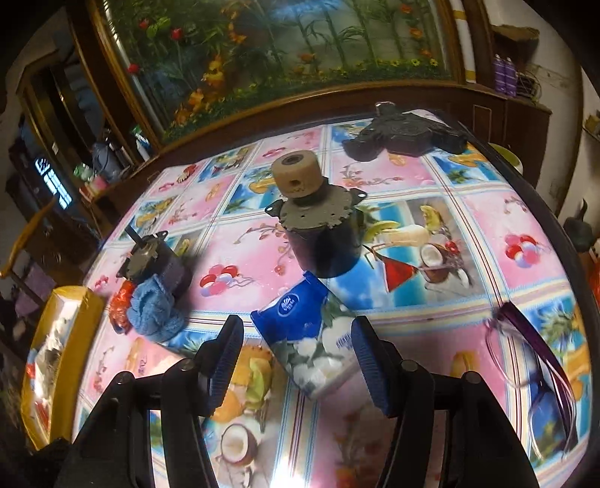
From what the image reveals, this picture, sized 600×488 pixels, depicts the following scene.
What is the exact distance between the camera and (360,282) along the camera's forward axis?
0.18 meters

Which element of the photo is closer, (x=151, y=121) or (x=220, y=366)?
(x=220, y=366)

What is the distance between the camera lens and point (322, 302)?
15.0cm

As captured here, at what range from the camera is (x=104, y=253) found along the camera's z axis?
38.3 centimetres

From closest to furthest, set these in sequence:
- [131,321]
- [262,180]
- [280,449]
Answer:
1. [280,449]
2. [131,321]
3. [262,180]

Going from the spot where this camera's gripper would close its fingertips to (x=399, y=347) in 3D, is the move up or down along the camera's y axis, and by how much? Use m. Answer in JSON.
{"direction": "down", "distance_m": 0.024}

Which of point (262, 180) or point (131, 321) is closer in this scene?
point (131, 321)

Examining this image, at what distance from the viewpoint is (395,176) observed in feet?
0.86

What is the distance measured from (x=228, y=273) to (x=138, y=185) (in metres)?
1.53

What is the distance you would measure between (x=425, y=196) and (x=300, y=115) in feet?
3.40

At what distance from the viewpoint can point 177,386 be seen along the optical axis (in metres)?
0.06

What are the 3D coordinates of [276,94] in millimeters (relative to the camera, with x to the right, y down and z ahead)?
(-102, -873, 991)

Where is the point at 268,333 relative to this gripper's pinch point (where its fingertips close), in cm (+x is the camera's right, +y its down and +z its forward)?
(-2.0, 1.3, 1.9)

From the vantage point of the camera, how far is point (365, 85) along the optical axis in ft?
2.76

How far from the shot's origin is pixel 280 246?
0.23m

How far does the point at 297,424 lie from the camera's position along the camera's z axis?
4.86 inches

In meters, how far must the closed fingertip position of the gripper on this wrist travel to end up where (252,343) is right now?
0.07

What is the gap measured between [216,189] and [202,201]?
3.6 cm

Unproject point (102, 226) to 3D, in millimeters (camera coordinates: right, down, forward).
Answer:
(-1908, -323, 1652)

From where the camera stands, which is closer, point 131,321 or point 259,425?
point 259,425

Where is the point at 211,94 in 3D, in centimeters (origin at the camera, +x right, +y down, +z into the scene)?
(-47.4, -92.2, 97.9)

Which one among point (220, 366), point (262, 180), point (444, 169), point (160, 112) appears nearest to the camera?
point (220, 366)

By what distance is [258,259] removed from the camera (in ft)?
0.77

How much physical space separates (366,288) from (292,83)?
3.976ft

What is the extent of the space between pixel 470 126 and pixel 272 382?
4.730 ft

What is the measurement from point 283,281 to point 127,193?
1706mm

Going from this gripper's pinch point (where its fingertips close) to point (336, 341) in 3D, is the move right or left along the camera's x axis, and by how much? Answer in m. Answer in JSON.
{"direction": "right", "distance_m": 0.023}
